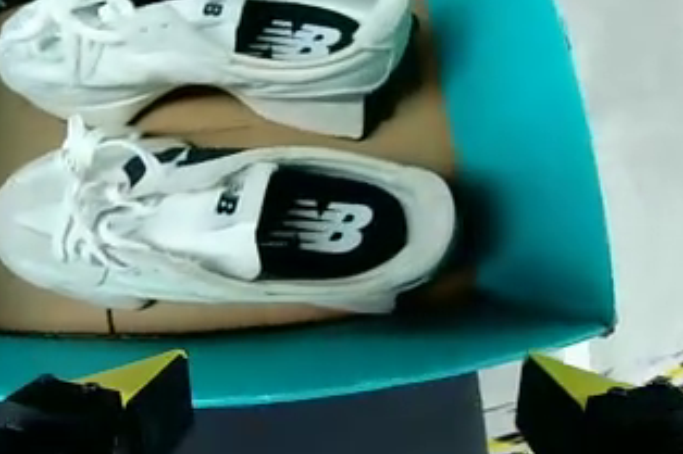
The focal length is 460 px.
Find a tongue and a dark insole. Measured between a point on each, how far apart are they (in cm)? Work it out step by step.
Tongue: at (207, 229), depth: about 19.3 cm
Dark insole: at (323, 224), depth: about 20.5 cm
Offset in the image plane: about 5.0 cm
Depth offset = 20.5 - 19.3 = 1.2 cm
Total distance = sqrt(offset in the image plane^2 + depth offset^2) = sqrt(5.0^2 + 1.2^2) = 5.1 cm
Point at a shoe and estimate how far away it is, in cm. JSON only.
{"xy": [299, 35], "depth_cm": 27.2}
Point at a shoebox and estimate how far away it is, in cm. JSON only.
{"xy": [544, 242], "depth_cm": 21.1}
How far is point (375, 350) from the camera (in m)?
0.198
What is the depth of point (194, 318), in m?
0.282
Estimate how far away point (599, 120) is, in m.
1.223
